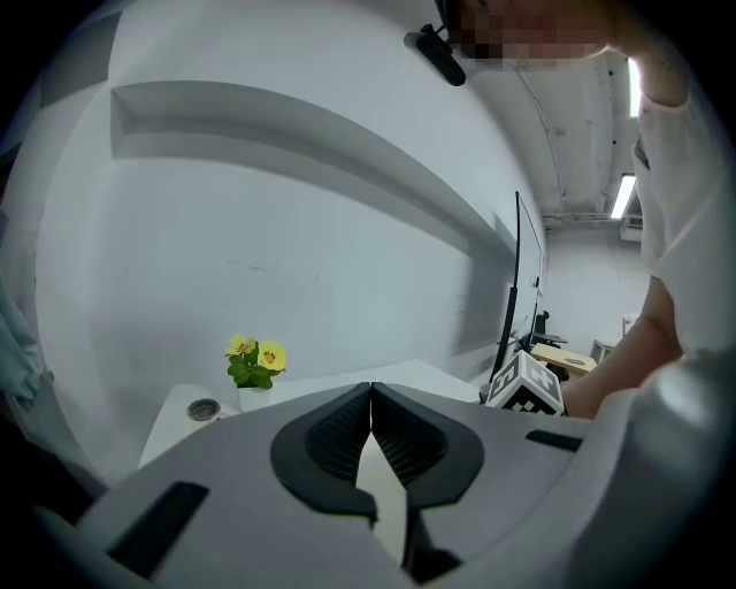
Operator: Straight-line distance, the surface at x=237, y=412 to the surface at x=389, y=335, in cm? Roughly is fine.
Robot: 58 cm
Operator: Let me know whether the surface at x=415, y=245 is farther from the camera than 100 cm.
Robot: nope
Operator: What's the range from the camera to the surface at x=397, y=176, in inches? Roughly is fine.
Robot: 24 in
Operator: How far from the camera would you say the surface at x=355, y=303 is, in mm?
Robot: 618 mm
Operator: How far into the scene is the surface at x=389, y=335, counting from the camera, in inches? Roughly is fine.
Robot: 28 in
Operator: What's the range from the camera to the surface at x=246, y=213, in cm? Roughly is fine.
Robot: 40 cm
